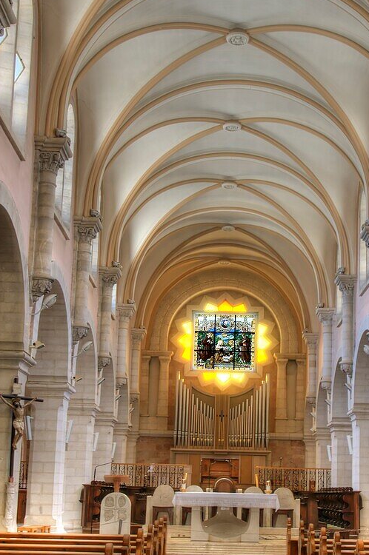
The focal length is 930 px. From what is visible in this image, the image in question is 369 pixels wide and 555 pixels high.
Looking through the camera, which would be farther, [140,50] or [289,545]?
[140,50]

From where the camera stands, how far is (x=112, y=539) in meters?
12.0

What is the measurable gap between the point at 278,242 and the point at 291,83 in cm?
1489

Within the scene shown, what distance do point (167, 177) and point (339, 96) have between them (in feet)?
31.6

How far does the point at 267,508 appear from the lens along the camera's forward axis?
87.9 feet

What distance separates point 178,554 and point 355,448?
25.4 ft

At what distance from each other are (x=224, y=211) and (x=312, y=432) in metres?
9.57

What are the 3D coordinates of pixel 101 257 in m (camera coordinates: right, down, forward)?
(-2.38, -0.57, 27.11)

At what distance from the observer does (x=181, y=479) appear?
3239 centimetres

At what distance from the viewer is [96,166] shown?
74.9 feet

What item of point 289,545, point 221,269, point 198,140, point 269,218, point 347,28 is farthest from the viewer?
point 221,269

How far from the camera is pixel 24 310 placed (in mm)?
16769

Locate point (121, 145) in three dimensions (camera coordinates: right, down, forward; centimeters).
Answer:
(-168, -356, 2520)

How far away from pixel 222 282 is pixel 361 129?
69.5 ft

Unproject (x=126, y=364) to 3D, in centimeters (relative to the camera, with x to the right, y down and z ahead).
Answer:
(-208, 312, 3369)

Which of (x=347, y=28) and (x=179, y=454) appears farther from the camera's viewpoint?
(x=179, y=454)

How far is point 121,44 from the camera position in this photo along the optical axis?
2123 cm

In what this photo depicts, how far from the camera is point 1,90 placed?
625 inches

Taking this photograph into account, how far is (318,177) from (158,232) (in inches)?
321

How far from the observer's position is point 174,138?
27.6 meters

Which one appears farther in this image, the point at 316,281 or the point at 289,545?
the point at 316,281

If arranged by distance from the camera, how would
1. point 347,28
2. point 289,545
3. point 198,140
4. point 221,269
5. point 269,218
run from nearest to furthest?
point 289,545 < point 347,28 < point 198,140 < point 269,218 < point 221,269

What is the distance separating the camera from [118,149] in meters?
25.1
